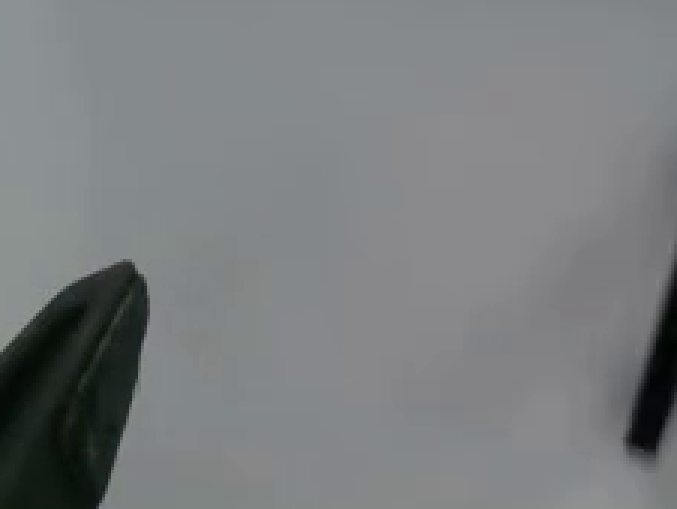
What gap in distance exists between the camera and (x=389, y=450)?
1.056 ft

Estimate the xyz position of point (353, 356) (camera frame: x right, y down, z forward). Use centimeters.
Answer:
(0.5, 3.3, 31.1)

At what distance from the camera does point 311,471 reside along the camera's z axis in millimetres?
347

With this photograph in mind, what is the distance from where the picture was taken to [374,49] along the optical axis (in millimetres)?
261

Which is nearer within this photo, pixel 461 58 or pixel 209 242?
pixel 461 58

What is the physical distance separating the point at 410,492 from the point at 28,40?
189mm

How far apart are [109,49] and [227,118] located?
0.143 feet

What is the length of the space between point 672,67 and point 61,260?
230 millimetres

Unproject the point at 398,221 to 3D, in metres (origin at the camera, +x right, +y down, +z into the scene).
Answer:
(0.018, -0.009, 0.279)

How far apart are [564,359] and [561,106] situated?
73 millimetres

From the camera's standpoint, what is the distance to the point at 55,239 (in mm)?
361

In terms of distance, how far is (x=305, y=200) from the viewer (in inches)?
11.56

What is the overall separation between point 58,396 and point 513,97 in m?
0.172

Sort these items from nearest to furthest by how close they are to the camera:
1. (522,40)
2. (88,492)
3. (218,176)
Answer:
(88,492), (522,40), (218,176)

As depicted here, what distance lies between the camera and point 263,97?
286mm

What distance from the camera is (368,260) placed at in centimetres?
29.2

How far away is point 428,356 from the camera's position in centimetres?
29.6

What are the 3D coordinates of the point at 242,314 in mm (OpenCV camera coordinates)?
(-31, 20, 329)

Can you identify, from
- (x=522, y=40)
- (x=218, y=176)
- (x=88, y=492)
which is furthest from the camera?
(x=218, y=176)

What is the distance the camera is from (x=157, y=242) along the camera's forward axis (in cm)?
33.5

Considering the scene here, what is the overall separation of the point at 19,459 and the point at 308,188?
0.674ft

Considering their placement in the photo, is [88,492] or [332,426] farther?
[332,426]

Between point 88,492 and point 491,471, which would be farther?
point 491,471
